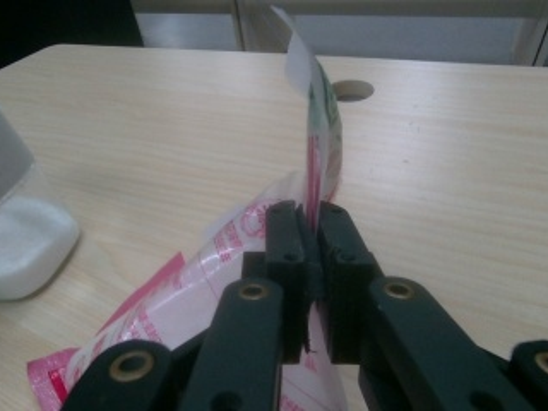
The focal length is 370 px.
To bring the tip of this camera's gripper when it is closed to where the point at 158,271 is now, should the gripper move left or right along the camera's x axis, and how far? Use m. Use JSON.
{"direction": "left", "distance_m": 0.082}

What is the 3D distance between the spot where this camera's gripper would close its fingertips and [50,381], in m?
0.15

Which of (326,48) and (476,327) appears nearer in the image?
(476,327)

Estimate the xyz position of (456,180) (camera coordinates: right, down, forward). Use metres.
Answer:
(0.131, -0.018, 0.269)

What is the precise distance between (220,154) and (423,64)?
253 mm

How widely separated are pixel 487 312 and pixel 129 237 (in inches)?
9.00

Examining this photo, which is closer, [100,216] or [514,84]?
[100,216]

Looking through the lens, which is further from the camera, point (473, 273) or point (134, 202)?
point (134, 202)

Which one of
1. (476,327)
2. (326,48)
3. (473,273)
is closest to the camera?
(476,327)

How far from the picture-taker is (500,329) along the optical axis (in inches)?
7.36

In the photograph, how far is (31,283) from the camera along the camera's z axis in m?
0.23

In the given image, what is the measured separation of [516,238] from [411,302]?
20.2cm

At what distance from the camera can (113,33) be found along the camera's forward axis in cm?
123.7

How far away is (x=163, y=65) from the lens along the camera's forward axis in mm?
491

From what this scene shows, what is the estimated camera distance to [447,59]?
71.44 inches

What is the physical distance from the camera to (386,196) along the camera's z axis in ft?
0.87

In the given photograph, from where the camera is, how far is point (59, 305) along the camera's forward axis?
229 mm

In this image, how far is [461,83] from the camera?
36.9cm

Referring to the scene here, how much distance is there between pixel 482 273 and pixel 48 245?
263 mm

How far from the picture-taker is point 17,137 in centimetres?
21.4

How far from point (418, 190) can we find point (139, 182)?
0.724 feet

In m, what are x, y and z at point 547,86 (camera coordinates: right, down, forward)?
(0.253, -0.110, 0.346)

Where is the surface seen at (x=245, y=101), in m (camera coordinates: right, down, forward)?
(-0.030, -0.109, 0.392)

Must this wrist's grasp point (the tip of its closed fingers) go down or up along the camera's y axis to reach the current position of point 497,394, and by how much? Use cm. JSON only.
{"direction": "down", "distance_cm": 1.6}

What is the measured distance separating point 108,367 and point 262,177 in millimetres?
250

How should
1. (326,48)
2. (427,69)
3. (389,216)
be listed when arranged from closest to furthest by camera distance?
1. (389,216)
2. (427,69)
3. (326,48)

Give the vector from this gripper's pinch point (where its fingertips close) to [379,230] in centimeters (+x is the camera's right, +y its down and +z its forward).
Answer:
(6.1, 1.0, 13.1)
